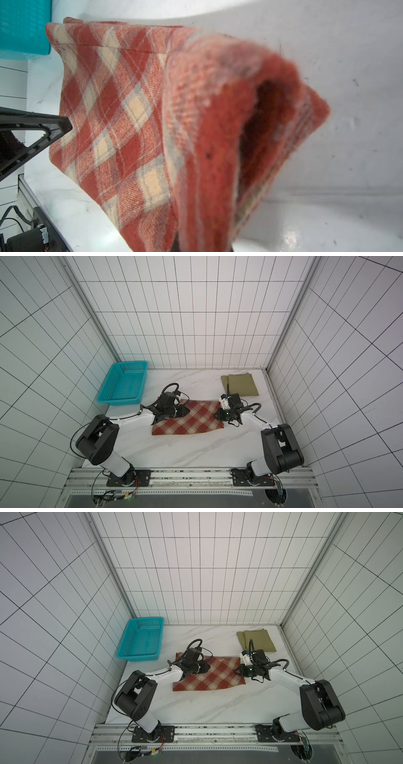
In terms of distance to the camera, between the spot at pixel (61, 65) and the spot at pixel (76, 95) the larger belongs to the spot at pixel (61, 65).
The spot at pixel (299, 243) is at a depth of 12.1 cm.
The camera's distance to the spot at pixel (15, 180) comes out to 54.2 cm.
